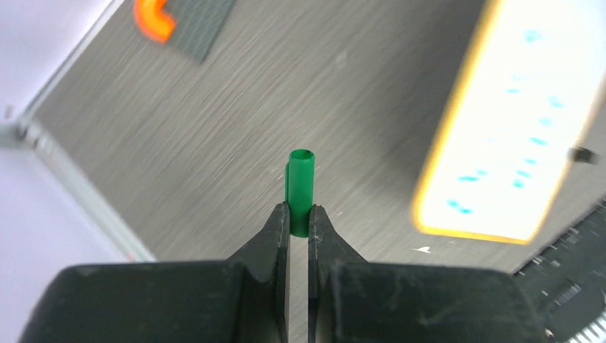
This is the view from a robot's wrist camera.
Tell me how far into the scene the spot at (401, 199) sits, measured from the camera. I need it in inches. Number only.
17.1

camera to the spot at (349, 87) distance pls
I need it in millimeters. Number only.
441

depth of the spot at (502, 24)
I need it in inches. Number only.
8.2

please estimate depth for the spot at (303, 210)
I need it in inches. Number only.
5.2

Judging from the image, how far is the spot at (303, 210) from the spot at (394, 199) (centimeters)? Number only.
33.1

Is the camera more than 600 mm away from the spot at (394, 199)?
no

